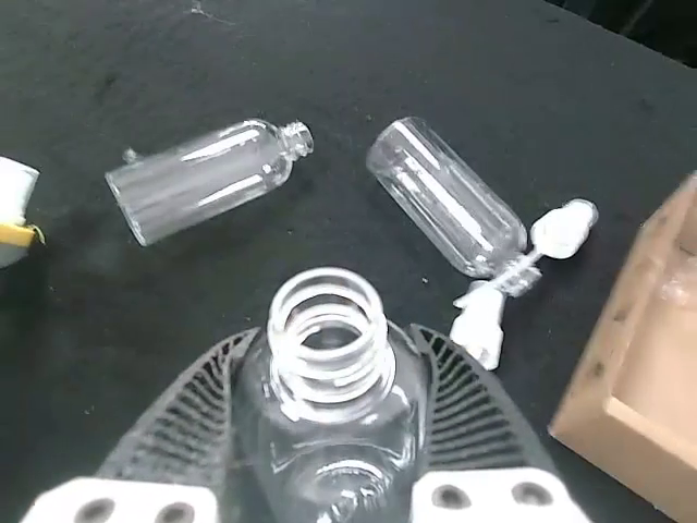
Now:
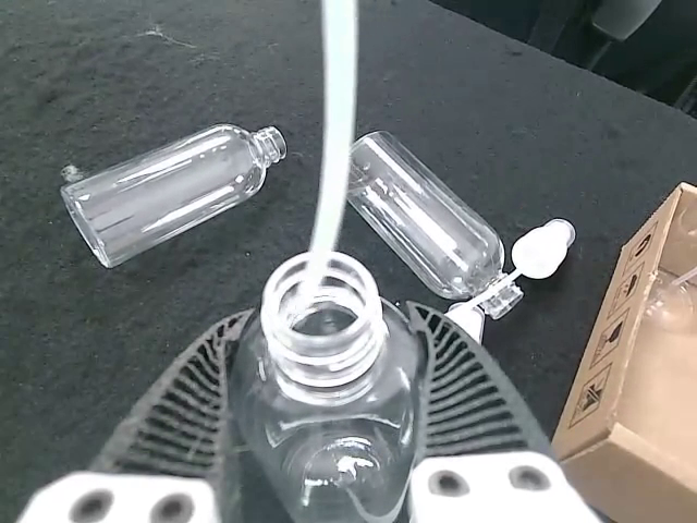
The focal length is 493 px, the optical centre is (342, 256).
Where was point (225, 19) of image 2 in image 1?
out of view
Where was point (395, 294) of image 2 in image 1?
[423, 272]
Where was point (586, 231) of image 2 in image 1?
[609, 210]
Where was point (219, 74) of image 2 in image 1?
[260, 54]
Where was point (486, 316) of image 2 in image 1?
[507, 294]
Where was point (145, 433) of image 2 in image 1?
on the gripper
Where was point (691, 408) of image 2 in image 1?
[695, 379]
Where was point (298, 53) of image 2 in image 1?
[335, 29]
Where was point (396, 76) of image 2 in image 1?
[431, 50]
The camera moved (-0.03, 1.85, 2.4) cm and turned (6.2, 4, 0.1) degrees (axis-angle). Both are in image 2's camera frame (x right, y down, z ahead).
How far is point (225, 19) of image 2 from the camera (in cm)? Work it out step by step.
Match in image 1: out of view, so can't triangulate
Depth by eye ~ 37.2 cm
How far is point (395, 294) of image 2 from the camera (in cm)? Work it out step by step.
Match in image 1: (423, 272)
Lens distortion: small
Without the rotation = (423, 272) rotated by (-6.2, -4, -0.1) degrees = (389, 325)
Disparity in y = 325 - 294 = 31 px
Pixels from centre = 325 - 256 = 69 px
Depth = (focal length * move down - pixels from centre * move ahead) / disparity = (493 * 1.85 - 69 * 2.4) / 31 = (912.05 - 165.6) / 31 = 746.45 / 31 = 24.1 cm
